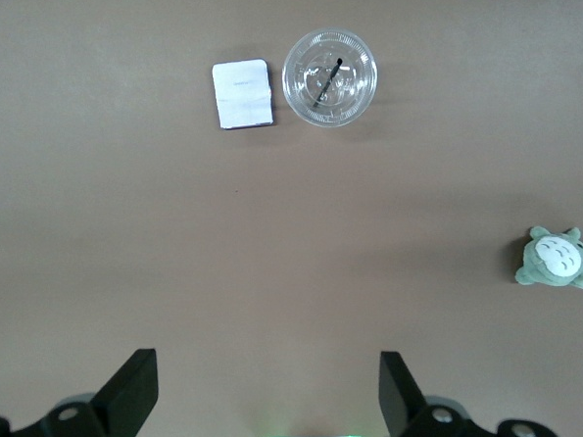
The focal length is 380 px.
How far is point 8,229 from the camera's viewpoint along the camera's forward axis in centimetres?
59.3

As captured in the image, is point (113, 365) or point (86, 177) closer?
point (86, 177)

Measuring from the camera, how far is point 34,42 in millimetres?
524

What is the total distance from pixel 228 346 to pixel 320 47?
0.48m

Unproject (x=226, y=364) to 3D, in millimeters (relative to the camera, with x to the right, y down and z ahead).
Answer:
(-111, 250, 648)

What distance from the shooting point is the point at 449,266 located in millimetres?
596

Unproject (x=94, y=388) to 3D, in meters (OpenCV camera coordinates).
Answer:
(-0.348, 0.301, 0.665)

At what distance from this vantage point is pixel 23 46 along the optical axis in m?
0.53

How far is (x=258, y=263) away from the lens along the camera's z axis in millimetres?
600

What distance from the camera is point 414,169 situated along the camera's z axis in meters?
0.56

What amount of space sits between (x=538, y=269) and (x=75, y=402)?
60.7cm

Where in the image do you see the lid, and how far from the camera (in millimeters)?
[329, 65], 391 millimeters

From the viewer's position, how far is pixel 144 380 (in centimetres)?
13.8

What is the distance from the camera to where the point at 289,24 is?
1.682 ft

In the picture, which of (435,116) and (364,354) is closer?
(435,116)

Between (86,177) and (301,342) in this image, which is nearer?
(86,177)

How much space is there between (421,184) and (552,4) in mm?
288

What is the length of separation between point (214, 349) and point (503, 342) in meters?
0.49

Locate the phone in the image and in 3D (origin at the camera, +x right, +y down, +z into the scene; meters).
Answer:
(242,94), at (-0.067, -0.169, 0.519)
